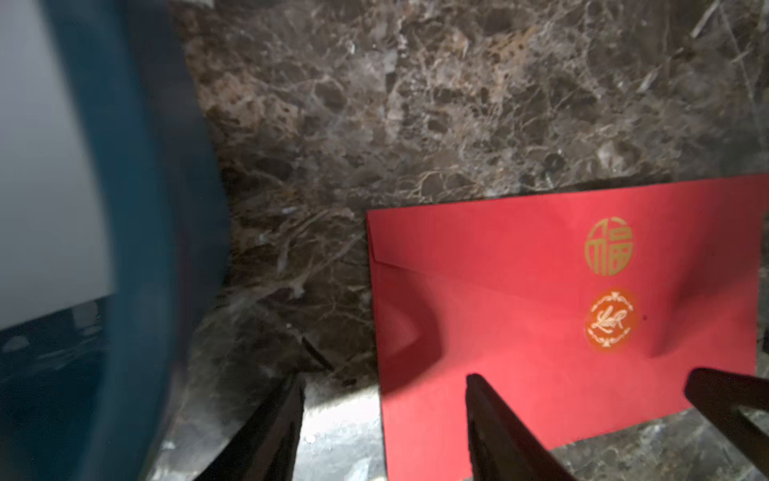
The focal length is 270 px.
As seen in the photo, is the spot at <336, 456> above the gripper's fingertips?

No.

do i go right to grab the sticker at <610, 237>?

yes

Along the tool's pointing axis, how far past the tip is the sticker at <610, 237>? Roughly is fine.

0.05 metres from the fingertips.

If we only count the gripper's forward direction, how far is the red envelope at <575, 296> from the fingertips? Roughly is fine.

0.03 metres in the pointing direction.

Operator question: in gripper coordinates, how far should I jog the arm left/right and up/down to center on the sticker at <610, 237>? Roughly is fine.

It's 0.11 metres to the right and 0.03 metres up in the gripper's frame.

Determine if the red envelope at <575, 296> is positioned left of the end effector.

no

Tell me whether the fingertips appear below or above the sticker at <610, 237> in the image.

The fingertips appear below the sticker at <610, 237> in the image.

